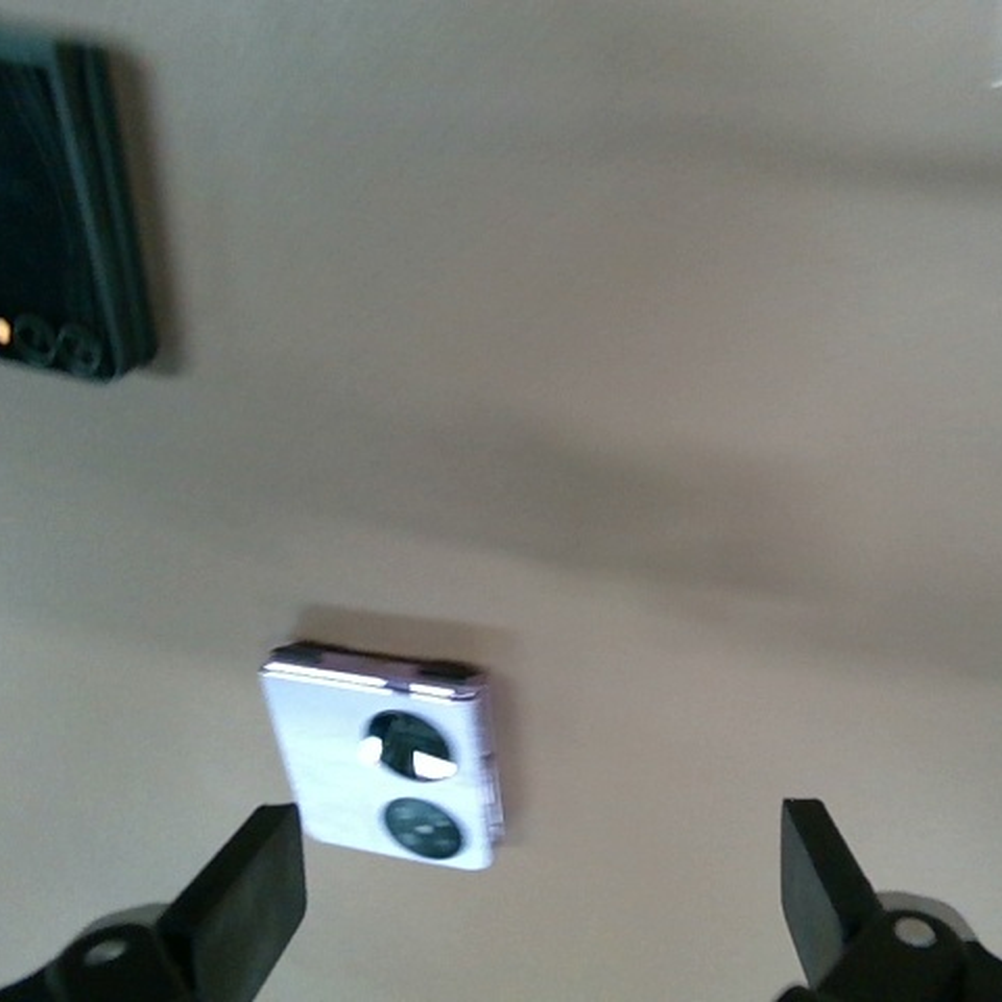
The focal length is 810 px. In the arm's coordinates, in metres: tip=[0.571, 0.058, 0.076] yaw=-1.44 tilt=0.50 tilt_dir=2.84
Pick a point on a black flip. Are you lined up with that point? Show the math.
Black flip: pixel (30, 207)
Where the gripper would land: (623, 582)
Error right in the picture ≈ -0.149 m
Error up in the picture ≈ 0.102 m
Picture right, in the arm's axes = (cos(yaw), sin(yaw)) = (cos(-1.44), sin(-1.44)) = (0.130, -0.991)
Picture up, in the arm's axes = (-sin(yaw), cos(yaw)) = (0.991, 0.130)
Move = error right × picture right + error up × picture up = -0.149 × (0.130, -0.991) + 0.102 × (0.991, 0.130) = (0.082, 0.161) m
New position = tip + move = (0.571, 0.058) + (0.082, 0.161) = (0.653, 0.219) m
Distance to move = √(0.082² + 0.161²) = 0.181 m
Lined up (within 0.02 m)? 0.181 ≥ 0.02, so no
